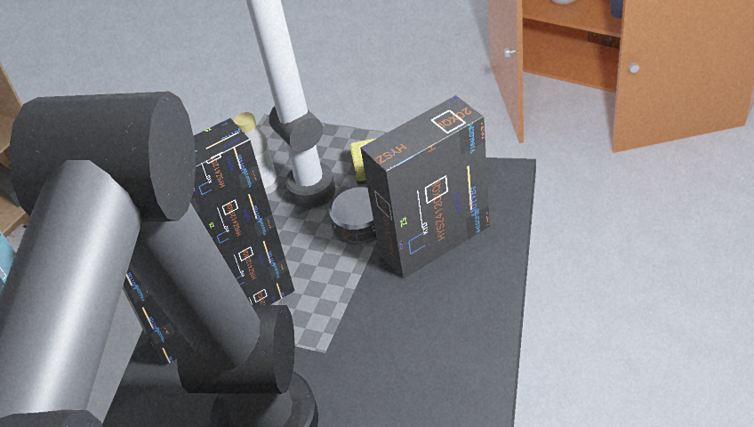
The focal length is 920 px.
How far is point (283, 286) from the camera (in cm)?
127.4
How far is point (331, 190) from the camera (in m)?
1.402
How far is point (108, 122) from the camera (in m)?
0.669
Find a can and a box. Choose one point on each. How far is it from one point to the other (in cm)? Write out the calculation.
Can: at (353, 215), depth ≈ 133.3 cm
Box: at (428, 185), depth ≈ 119.8 cm
Offset across the image ≈ 10.8 cm
Depth offset = 133.3 − 119.8 = 13.5 cm
Total distance = √(offset across the image² + depth offset²) = √(10.8² + 13.5²) = 17.3 cm
